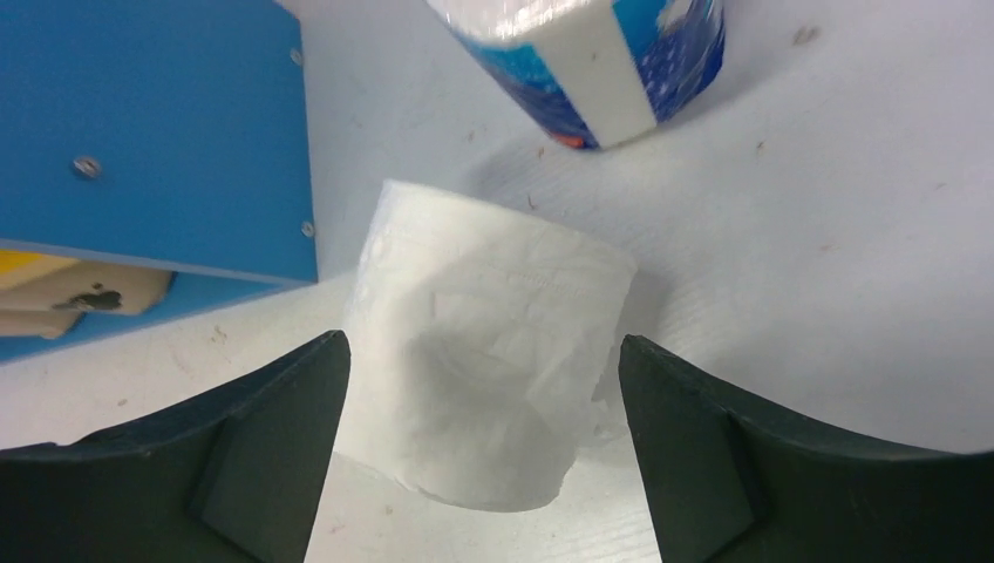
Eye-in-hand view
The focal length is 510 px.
Q: Along the approach direction, how far is the plain white cylindrical paper-towel roll near x=491, y=290 past the fingertips, in mm? Roughly is fine.
A: roughly 18 mm
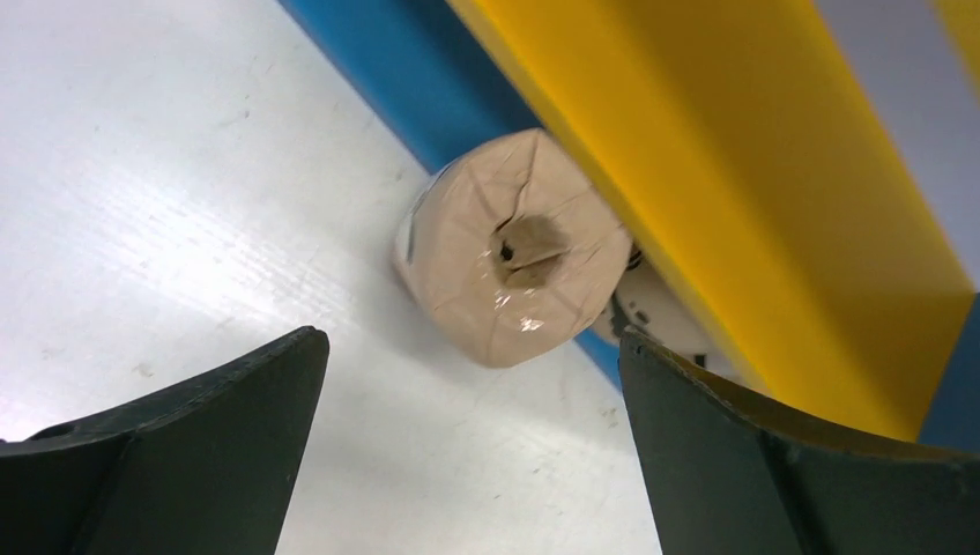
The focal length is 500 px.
Q: Along the approach direction, how far is the printed tan roll near x=512, y=243 past the fingertips, in mm? Roughly is fine.
A: roughly 101 mm
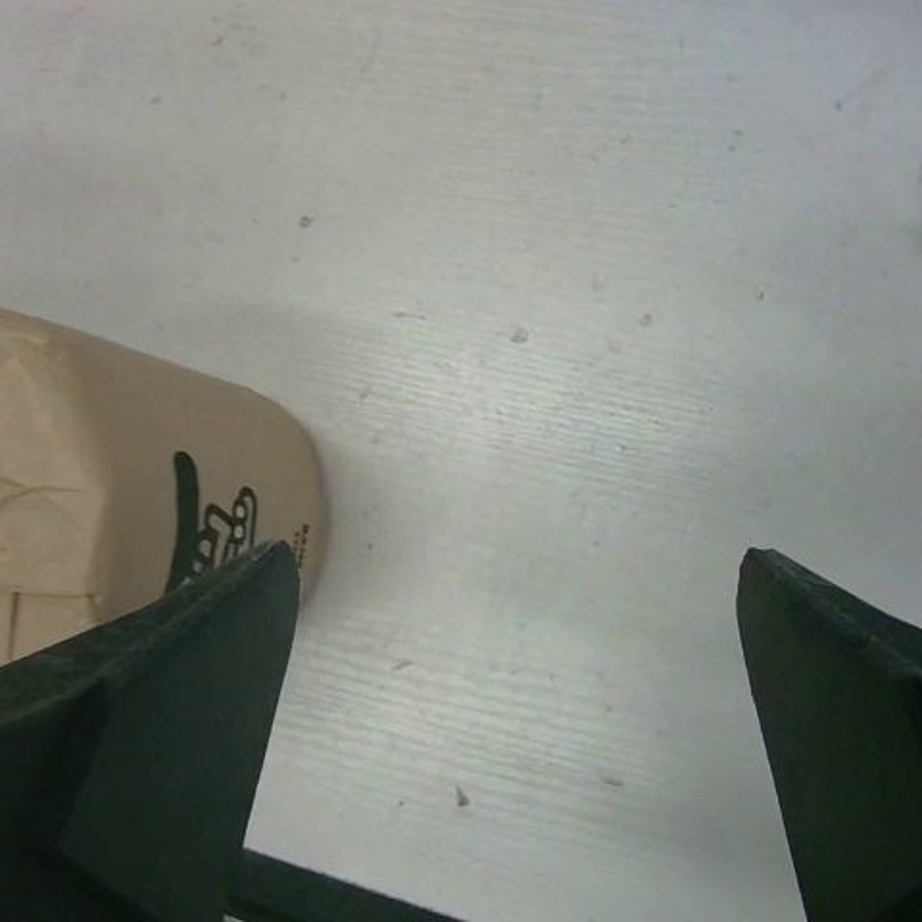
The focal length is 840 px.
Q: Along the approach direction, how far is the printed tan roll near x=8, y=475 past the fingertips, in mm? Roughly is fine.
A: roughly 35 mm
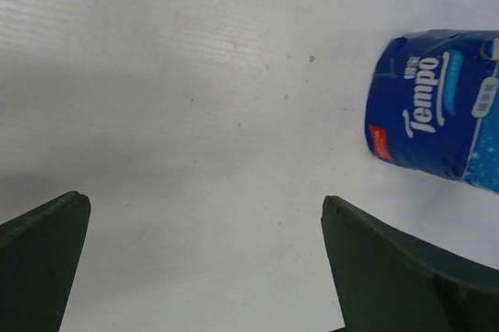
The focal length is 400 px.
Q: Along the approach direction, how far is the blue-wrapped paper towel roll near x=473, y=91 past the fingertips, in mm? Roughly is fine.
A: roughly 101 mm
